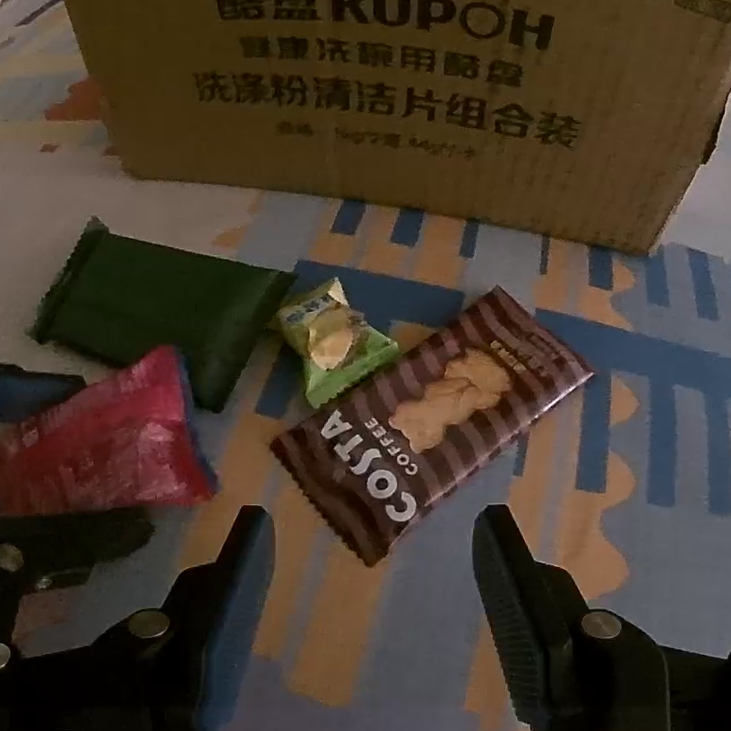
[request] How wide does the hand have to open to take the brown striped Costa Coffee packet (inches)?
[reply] about 1.6 inches
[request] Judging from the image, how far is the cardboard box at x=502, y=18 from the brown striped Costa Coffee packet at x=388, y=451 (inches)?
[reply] about 5.0 inches
